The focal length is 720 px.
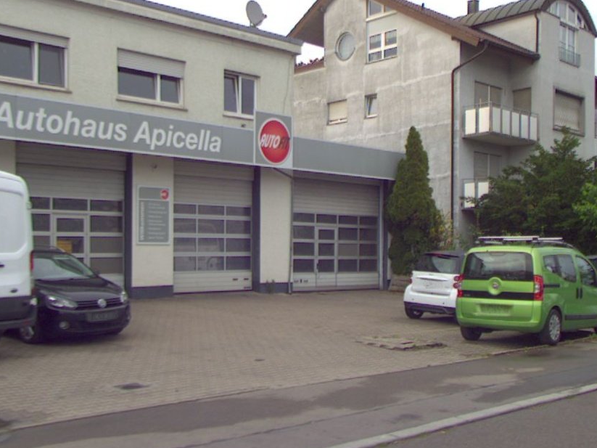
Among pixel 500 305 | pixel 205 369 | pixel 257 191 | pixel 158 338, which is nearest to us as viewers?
pixel 205 369

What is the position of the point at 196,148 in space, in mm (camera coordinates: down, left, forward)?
(-1839, 2607, 18251)

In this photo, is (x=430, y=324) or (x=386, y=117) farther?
(x=386, y=117)

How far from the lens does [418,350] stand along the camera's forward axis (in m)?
11.7

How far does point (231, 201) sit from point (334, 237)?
4251 millimetres

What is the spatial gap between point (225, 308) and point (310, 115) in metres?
19.5

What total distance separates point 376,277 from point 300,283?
138 inches

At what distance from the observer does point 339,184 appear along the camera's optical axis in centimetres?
2340

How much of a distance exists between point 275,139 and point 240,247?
377cm

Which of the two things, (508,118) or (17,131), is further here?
(508,118)

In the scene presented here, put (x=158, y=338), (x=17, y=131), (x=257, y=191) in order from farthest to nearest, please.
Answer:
(x=257, y=191), (x=17, y=131), (x=158, y=338)

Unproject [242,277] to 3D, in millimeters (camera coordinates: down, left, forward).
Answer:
(1505, 1622, 20663)

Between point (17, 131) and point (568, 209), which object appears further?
point (568, 209)

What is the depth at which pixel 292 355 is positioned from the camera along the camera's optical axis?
415 inches

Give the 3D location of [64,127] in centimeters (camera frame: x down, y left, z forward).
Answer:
(-205, 517, 1567)

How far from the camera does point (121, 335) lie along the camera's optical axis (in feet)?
39.6

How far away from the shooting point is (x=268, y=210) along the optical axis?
20948 mm

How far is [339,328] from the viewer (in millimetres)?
13723

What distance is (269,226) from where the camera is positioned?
20954 mm

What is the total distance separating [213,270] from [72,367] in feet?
35.8

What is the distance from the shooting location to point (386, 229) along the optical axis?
2473cm

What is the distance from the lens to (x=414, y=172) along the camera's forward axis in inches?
924

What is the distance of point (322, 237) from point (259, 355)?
12.5 meters
